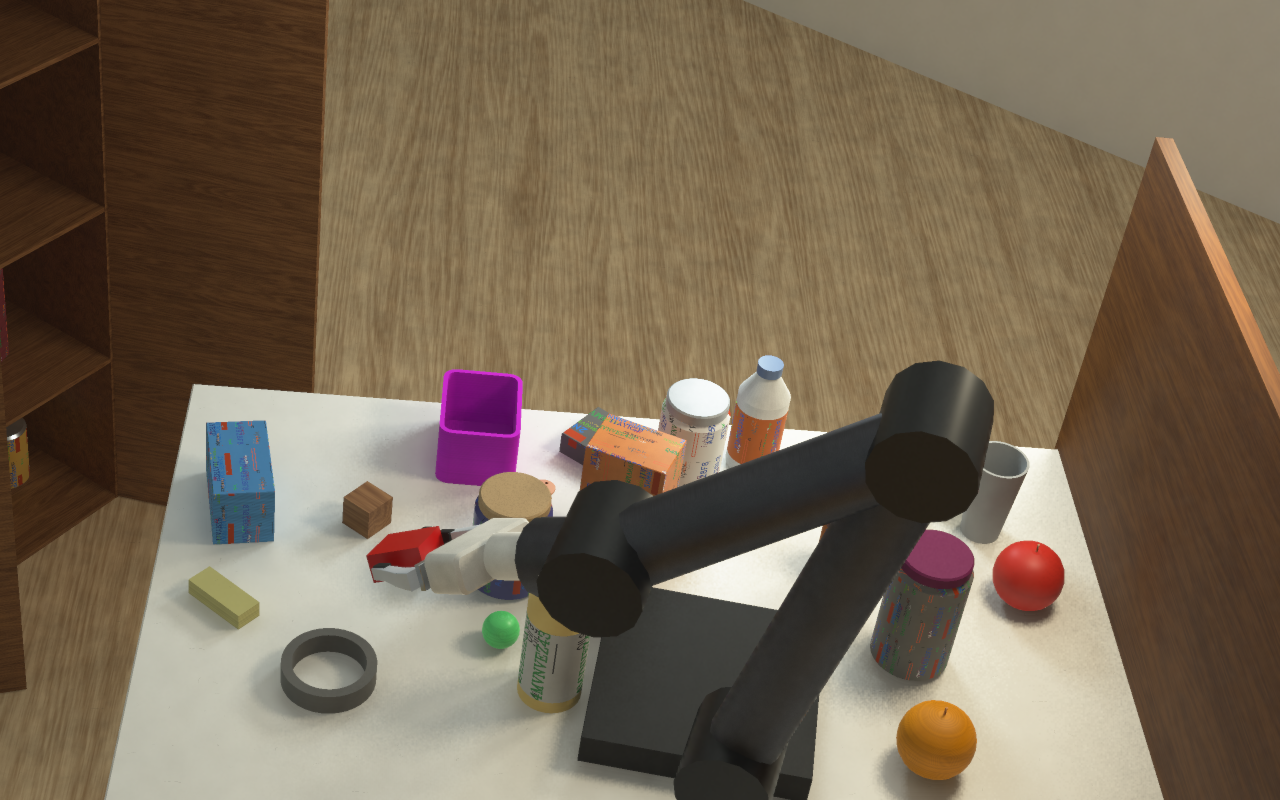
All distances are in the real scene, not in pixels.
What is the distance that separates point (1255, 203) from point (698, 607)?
276.5 cm

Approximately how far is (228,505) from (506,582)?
0.309 m

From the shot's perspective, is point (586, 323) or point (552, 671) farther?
point (586, 323)

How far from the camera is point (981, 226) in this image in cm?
440.6

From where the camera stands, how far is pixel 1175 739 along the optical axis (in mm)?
2122

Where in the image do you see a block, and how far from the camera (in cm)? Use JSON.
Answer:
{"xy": [405, 548], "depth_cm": 181.6}

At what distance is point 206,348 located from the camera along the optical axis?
319.3cm

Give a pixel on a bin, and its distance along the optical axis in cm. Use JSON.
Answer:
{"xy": [478, 426], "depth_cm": 246.8}

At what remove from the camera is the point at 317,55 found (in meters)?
2.850

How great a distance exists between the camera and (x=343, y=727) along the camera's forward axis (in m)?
2.077

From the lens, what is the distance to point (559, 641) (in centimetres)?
206.3

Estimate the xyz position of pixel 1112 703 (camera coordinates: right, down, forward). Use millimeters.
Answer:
(509, 327, 2242)

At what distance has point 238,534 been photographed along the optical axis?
2255 millimetres

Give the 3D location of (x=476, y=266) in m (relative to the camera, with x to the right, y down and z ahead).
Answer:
(-0.319, -0.260, 4.056)

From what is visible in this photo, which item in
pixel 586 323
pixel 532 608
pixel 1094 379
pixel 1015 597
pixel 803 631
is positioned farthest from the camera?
pixel 586 323

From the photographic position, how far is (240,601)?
216.8 cm

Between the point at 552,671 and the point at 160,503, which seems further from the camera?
the point at 160,503

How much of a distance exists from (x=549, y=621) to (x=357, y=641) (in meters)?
0.222

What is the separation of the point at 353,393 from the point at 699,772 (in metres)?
1.974
